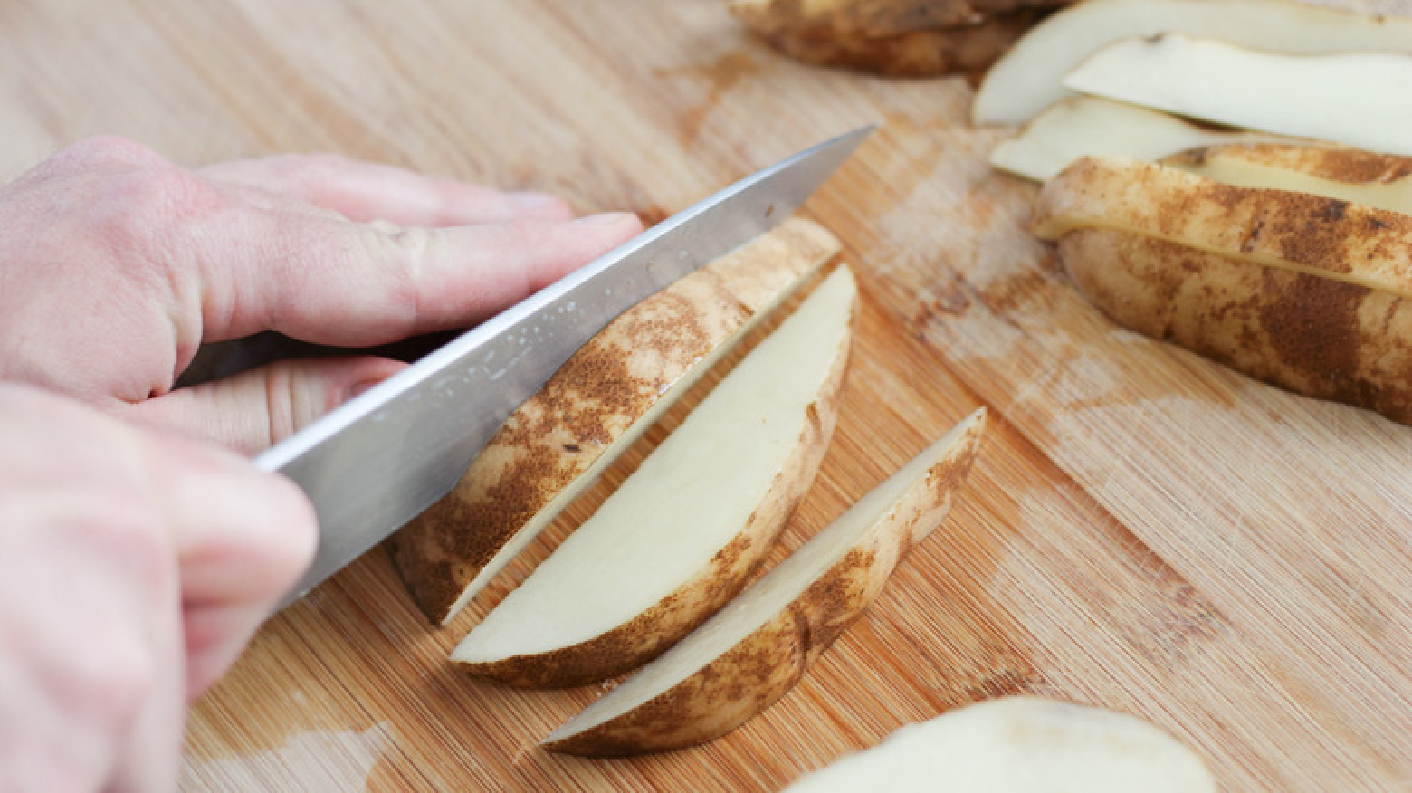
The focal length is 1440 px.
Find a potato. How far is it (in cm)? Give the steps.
Pixel: (594, 413)
Edges: (406, 583), (808, 221)
Apparent size = sqrt((808 - 406)^2 + (583 - 221)^2) = 541 px
Actual size ≈ 11.2 cm
Distance = focal length * actual size / apparent size = 1440 * 11.2 / 541 = 29.8 cm
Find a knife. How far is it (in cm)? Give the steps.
Pixel: (505, 366)
Edges: (288, 600), (869, 127)
Apparent size = sqrt((869 - 288)^2 + (600 - 127)^2) = 749 px
Actual size ≈ 15.0 cm
Distance = focal length * actual size / apparent size = 1440 * 15.0 / 749 = 28.8 cm
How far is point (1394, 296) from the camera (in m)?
0.303
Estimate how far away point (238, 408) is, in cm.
28.5
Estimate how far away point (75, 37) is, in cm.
37.7
